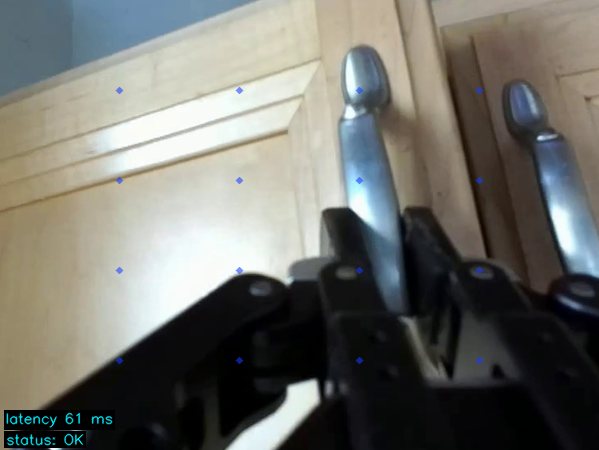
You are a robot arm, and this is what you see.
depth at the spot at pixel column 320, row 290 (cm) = 12.3
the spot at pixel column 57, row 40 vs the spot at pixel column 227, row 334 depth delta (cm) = 57.3
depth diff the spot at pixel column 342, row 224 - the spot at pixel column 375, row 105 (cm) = -3.5
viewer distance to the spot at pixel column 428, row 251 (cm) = 14.9
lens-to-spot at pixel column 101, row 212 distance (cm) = 26.3
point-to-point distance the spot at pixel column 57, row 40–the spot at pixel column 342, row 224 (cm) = 63.7
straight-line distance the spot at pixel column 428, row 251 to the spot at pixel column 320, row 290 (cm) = 3.8
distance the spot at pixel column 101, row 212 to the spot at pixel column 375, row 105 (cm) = 13.8
